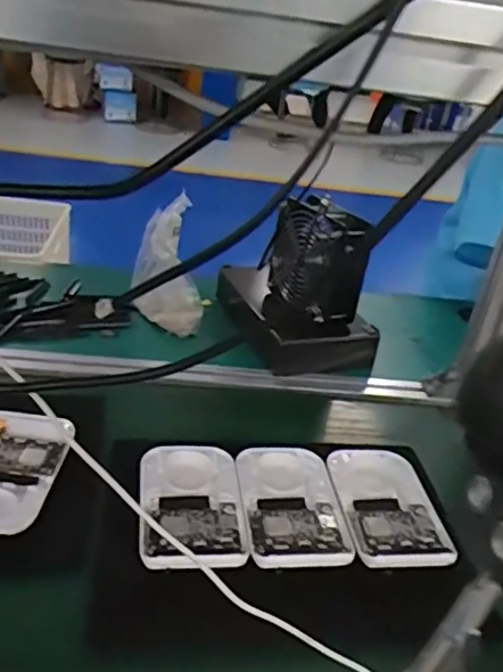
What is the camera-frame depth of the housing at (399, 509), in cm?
67.0
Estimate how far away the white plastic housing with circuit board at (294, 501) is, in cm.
64.3
